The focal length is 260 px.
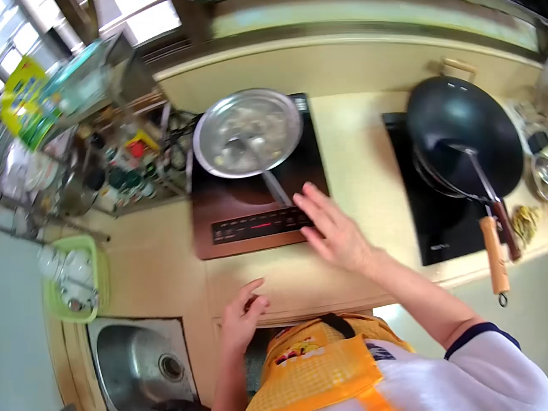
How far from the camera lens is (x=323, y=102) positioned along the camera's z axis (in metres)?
0.670

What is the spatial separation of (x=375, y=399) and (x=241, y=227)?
428mm

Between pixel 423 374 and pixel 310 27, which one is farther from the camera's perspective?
pixel 310 27

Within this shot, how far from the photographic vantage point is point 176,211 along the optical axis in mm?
659

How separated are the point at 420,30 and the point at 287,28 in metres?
0.333

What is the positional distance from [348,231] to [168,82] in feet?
2.176

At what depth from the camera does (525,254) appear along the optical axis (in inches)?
17.52

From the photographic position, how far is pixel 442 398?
134 mm

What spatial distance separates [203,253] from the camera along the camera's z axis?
0.549 metres

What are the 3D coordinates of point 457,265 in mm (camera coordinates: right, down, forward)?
(448, 148, 510)

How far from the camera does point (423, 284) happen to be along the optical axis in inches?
12.54

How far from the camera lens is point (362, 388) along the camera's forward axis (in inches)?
6.98

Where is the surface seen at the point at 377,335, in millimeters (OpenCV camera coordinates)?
(171, 223, 376)

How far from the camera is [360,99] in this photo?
0.662m

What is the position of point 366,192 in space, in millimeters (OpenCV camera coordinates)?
(221, -33, 596)

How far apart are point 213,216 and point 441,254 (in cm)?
65.6

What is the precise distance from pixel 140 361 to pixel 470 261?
1.101 m

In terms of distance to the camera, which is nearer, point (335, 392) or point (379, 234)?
point (335, 392)

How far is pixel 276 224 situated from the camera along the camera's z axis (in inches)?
21.07

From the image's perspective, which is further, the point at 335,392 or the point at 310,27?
the point at 310,27

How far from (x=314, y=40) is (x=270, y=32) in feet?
0.368
